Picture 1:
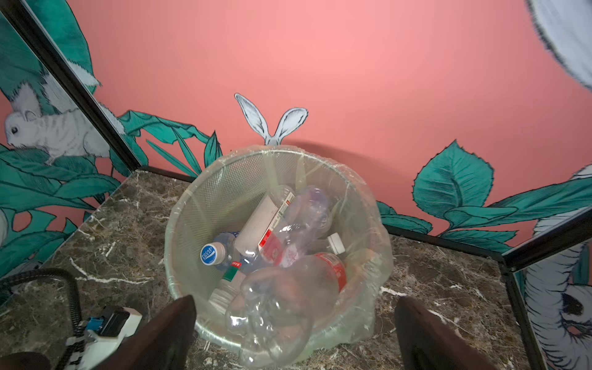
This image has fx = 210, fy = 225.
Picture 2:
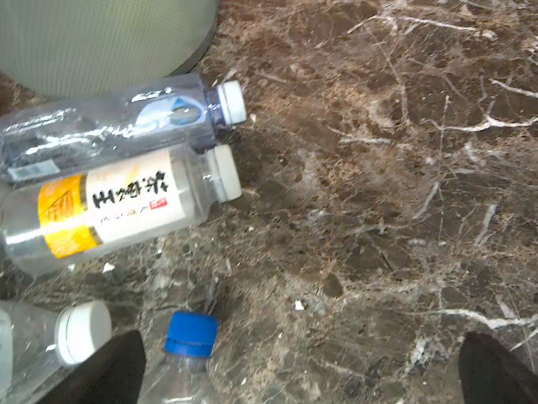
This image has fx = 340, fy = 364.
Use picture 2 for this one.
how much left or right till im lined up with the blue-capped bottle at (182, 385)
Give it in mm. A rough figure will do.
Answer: left: 80 mm
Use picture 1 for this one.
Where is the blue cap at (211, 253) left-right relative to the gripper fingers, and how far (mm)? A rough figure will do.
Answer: left: 119 mm
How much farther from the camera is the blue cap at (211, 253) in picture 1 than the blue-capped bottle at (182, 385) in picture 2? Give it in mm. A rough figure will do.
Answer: 75 mm
